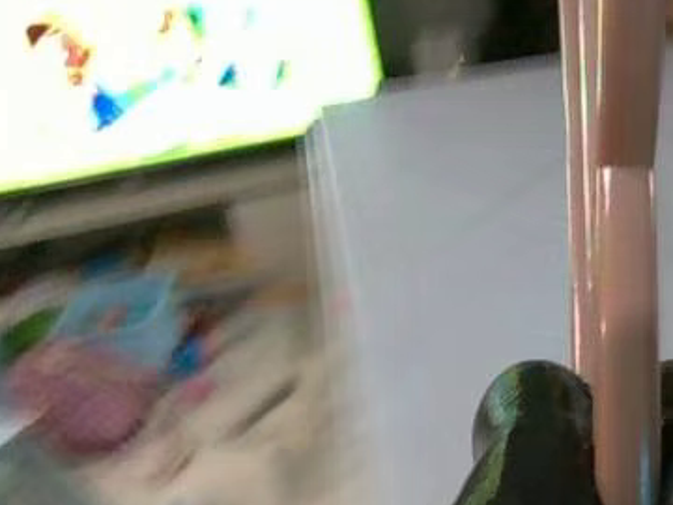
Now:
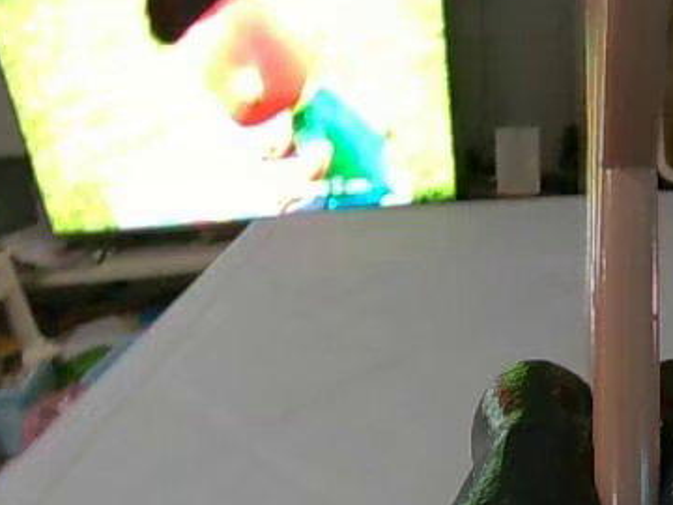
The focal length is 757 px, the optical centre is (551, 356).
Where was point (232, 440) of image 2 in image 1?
[531, 204]
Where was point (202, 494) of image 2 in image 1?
[550, 225]
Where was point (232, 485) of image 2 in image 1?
[565, 219]
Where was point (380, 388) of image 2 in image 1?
hidden
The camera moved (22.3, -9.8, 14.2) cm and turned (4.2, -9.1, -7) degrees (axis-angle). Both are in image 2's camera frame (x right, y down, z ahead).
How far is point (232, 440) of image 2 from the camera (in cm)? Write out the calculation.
Match in image 1: (531, 204)
Lens distortion: small
With the camera's turn undone = (531, 204) rotated by (-4.2, 9.1, 7) degrees = (666, 266)
Parallax in x = 666 - 232 = 434 px
Pixels from centre = 666 - 551 = 115 px
Depth = (focal length * move right - pixels from centre * move ahead) / parallax = (757 * 22.3 - 115 * 14.2) / 434 = (16881.1 - 1633) / 434 = 15248.1 / 434 = 35.1 cm
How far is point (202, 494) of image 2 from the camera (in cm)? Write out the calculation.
Match in image 1: (550, 225)
Lens distortion: small
With the camera's turn undone = (550, 225) rotated by (-4.2, 9.1, 7) degrees = (683, 288)
Parallax in x = 683 - 202 = 481 px
Pixels from centre = 683 - 551 = 132 px
Depth = (focal length * move right - pixels from centre * move ahead) / parallax = (757 * 22.3 - 132 * 14.2) / 481 = (16881.1 - 1874.4) / 481 = 15006.7 / 481 = 31.2 cm
